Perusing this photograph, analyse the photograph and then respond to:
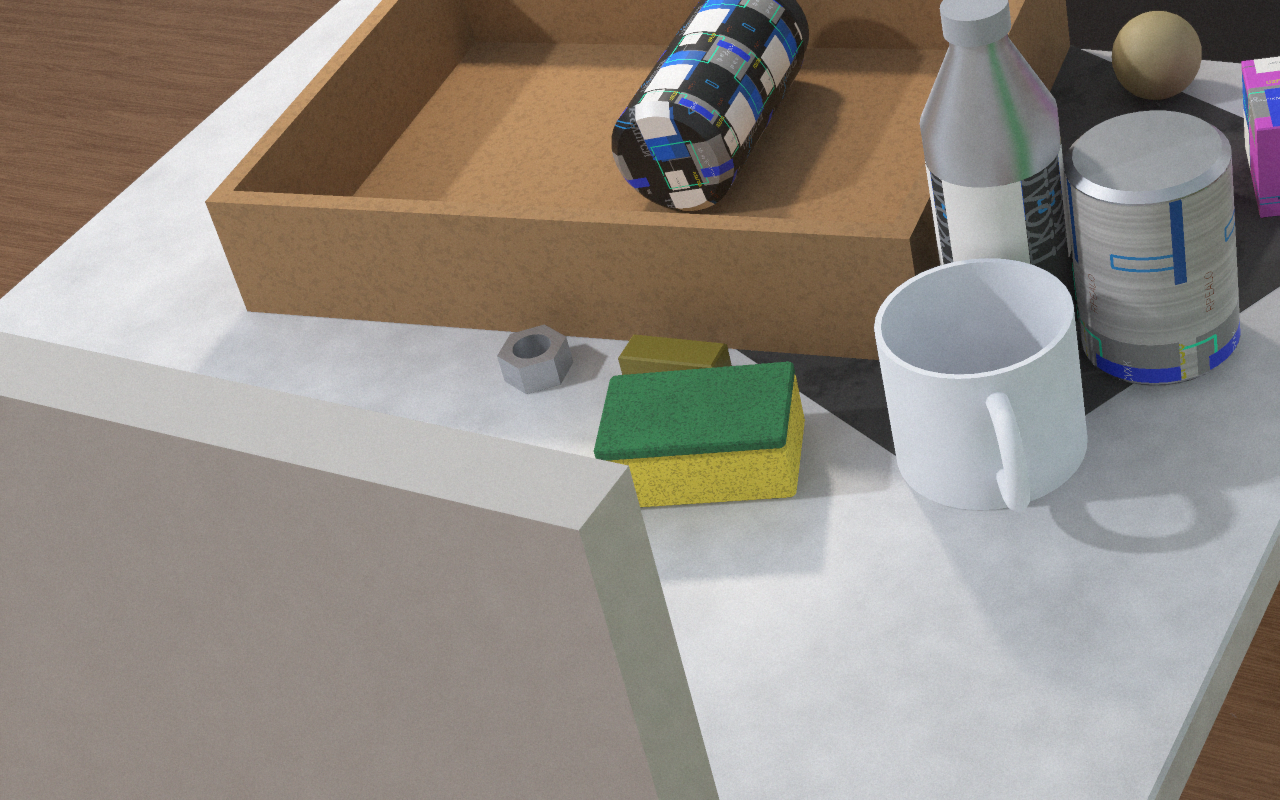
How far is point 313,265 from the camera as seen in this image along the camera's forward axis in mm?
1208

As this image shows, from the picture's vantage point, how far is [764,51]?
1.244 metres

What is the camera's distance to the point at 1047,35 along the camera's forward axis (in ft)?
4.087

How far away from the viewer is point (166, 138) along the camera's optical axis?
107.62 inches

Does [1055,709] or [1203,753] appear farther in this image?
[1203,753]

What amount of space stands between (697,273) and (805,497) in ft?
0.464

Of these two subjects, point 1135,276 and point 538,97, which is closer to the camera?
point 1135,276

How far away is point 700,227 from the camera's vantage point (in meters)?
1.088

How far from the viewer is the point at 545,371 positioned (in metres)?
1.131

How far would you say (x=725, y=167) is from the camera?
1.200 meters

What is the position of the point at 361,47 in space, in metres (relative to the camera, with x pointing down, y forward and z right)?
(-0.210, 1.318, -0.166)

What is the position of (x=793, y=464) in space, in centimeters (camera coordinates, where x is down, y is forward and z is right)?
(3.0, 102.9, 7.1)

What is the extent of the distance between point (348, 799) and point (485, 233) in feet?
2.034

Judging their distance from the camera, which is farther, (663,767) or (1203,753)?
(1203,753)

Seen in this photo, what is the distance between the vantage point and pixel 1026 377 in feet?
3.135

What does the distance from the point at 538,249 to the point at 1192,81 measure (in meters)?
0.388

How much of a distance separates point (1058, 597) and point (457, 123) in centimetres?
57.0

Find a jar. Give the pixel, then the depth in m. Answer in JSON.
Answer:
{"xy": [709, 100], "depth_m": 1.198}

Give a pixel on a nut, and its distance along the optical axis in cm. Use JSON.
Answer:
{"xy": [535, 359], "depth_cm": 113.1}
